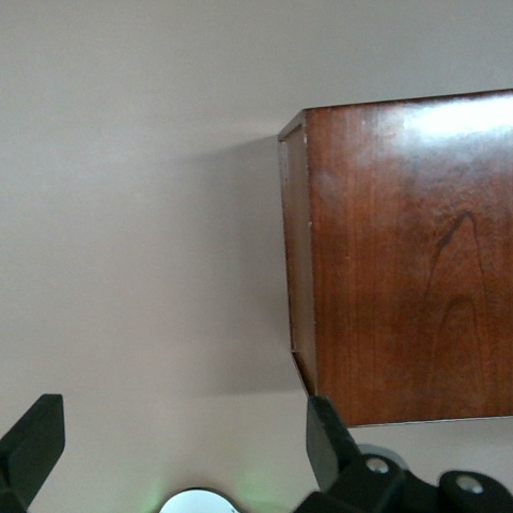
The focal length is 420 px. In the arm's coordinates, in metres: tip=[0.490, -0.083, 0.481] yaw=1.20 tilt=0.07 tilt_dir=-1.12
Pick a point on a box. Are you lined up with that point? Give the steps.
Box: at (420, 257)
Going straight down, the gripper lands at: (219, 257)
Offset right in the image ≈ 0.213 m
Offset up in the image ≈ 0.026 m
Image right, in the arm's axes = (cos(yaw), sin(yaw)) = (cos(1.20), sin(1.20)) = (0.362, 0.932)
Image up, in the arm's axes = (-sin(yaw), cos(yaw)) = (-0.932, 0.362)
Move = offset right * image right + offset up * image up = 0.213 * (0.362, 0.932) + 0.026 * (-0.932, 0.362) = (0.053, 0.208) m
New position = tip + move = (0.490, -0.083) + (0.053, 0.208) = (0.543, 0.125) m
Distance to move = sqrt(0.053^2 + 0.208^2) = 0.215 m
Lined up (within 0.02 m)? 0.215 >= 0.02, so no
